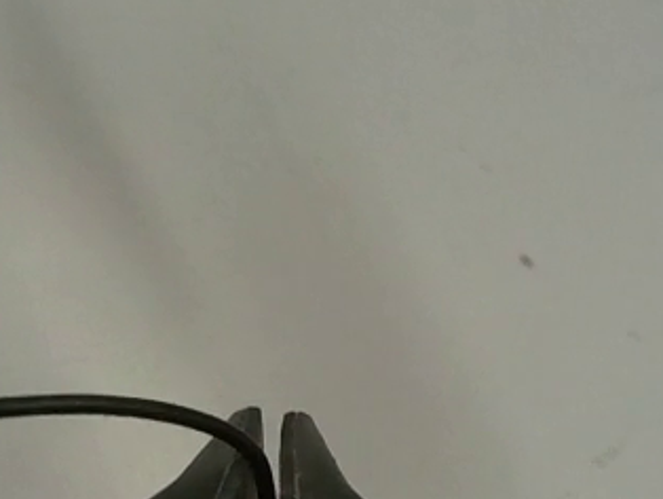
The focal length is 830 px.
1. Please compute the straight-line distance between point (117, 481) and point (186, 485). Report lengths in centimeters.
27.9
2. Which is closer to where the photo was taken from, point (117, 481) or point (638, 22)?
point (117, 481)
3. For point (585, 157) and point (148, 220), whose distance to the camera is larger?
point (585, 157)
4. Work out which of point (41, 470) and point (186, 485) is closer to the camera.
point (186, 485)
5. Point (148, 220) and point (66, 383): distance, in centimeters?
8.9
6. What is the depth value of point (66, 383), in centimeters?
37.4
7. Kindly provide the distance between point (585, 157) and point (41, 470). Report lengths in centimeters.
33.5
